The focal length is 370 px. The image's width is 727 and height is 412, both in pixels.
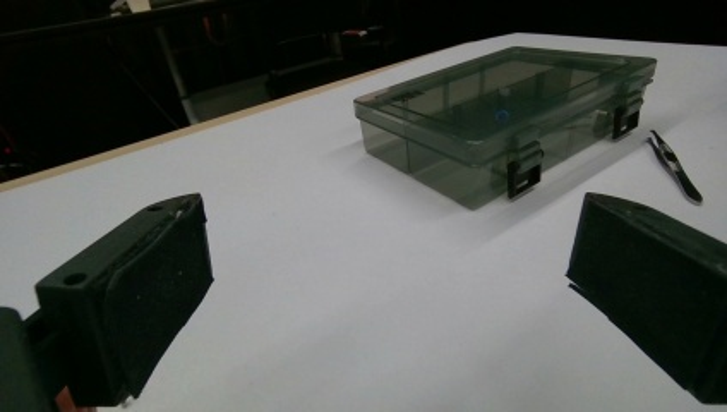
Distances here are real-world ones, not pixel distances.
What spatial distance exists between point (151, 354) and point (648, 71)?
355 mm

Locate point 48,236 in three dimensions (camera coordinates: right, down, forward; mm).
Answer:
(-235, 23, 276)

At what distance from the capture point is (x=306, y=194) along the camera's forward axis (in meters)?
0.28

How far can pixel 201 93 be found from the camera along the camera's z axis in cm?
159.1

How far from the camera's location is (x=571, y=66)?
13.03 inches

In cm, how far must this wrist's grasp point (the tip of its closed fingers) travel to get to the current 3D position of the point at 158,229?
6.3

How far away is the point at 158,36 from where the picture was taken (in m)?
1.41

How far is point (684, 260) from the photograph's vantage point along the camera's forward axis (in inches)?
2.44

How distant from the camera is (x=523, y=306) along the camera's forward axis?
0.17 m

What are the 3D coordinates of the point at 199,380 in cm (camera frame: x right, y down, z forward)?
(-7.1, 7.5, 16.0)

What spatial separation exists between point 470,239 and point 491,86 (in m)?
0.23

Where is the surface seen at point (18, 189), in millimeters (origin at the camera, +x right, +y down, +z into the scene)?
(-333, -16, 356)

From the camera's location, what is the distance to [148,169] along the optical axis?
14.15 inches

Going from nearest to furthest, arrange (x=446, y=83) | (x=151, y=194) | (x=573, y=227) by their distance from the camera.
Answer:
(x=573, y=227) < (x=151, y=194) < (x=446, y=83)

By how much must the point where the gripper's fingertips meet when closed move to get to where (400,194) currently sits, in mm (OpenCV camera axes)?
(16, -10, 151)

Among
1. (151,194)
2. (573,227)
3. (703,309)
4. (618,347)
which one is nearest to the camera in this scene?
(703,309)

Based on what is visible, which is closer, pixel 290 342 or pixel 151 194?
pixel 290 342

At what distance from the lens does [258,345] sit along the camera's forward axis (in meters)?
0.17

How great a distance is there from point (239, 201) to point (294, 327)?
0.450ft

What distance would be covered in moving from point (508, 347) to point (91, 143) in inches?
74.54

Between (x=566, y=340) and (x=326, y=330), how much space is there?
104mm

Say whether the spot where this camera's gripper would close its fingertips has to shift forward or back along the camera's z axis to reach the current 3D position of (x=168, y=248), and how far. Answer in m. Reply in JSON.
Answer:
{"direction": "back", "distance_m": 0.036}

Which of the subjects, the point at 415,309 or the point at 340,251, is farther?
the point at 340,251

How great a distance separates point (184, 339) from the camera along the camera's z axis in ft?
0.59

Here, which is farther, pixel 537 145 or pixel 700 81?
pixel 700 81

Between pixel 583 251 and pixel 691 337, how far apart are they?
2.2 cm

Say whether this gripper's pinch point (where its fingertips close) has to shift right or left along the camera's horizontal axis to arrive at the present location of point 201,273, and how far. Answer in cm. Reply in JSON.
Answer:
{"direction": "left", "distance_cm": 4.8}
